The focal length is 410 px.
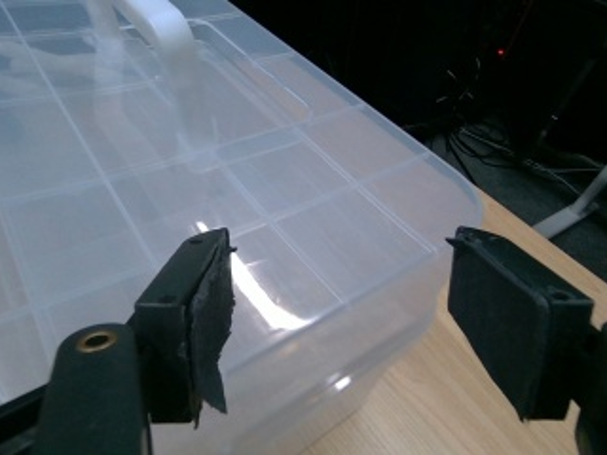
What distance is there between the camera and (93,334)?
0.218 ft

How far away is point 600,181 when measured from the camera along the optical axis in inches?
56.14

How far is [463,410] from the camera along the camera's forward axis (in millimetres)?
293

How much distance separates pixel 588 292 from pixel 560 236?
4.109 ft

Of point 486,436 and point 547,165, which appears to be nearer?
point 486,436

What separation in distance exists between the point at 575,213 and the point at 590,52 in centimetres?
57.2

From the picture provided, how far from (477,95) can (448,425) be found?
1.862m

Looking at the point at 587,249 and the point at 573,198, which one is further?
the point at 573,198

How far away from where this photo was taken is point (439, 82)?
1554 millimetres

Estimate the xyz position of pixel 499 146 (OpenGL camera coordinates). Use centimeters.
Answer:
(86.7, 35.6, -180.9)

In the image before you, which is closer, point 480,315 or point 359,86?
point 480,315

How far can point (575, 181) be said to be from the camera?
66.73 inches

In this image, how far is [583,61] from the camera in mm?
1457

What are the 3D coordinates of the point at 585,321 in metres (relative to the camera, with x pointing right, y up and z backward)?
(0.046, -0.015, -0.067)

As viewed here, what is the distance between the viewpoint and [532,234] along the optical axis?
444 mm

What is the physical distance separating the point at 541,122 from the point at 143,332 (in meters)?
1.876

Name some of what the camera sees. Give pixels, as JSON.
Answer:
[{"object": "white handle", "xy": [158, 29]}, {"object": "box", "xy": [190, 190]}]

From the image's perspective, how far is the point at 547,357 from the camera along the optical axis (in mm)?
68
